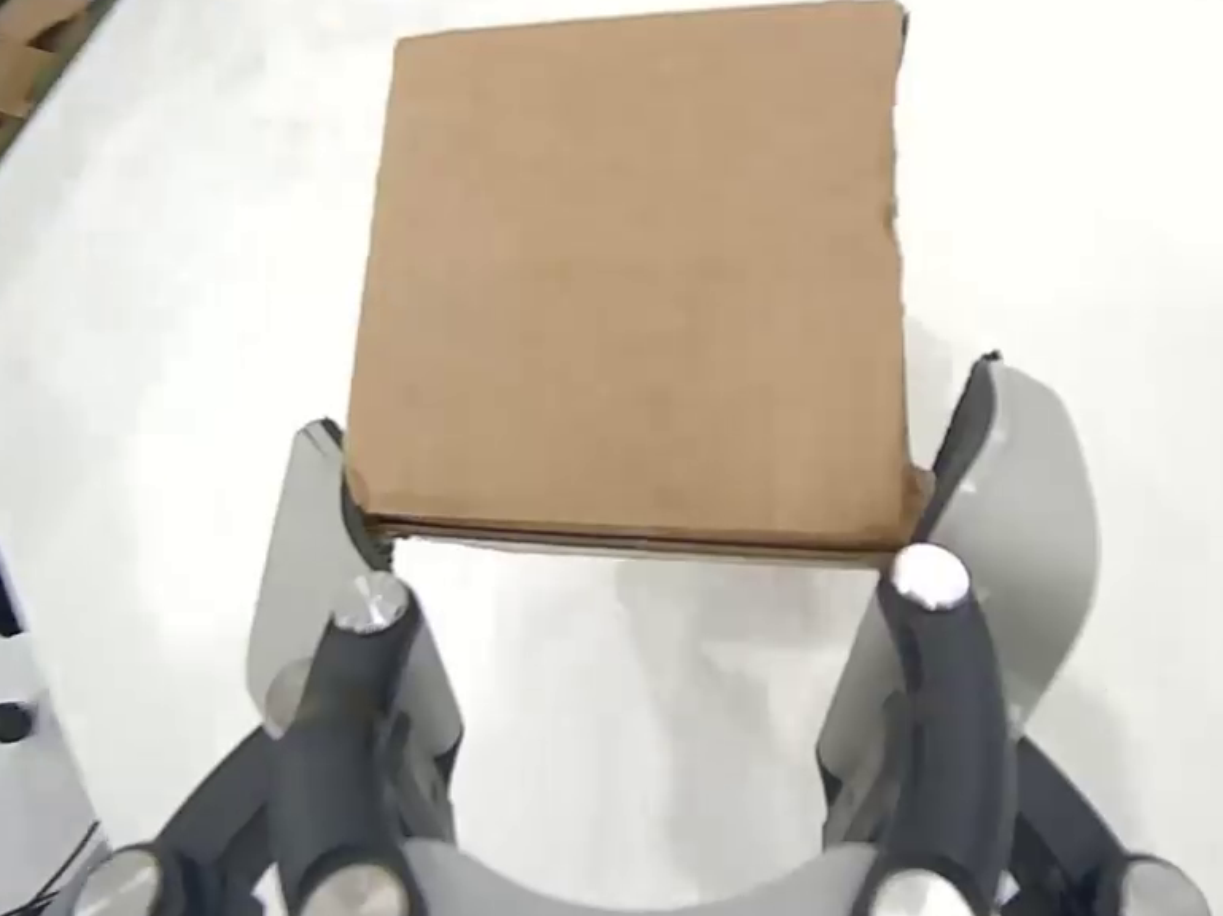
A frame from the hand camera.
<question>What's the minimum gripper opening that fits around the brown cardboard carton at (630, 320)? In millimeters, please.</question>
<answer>76</answer>
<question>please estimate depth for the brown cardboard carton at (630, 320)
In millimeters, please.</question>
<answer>105</answer>
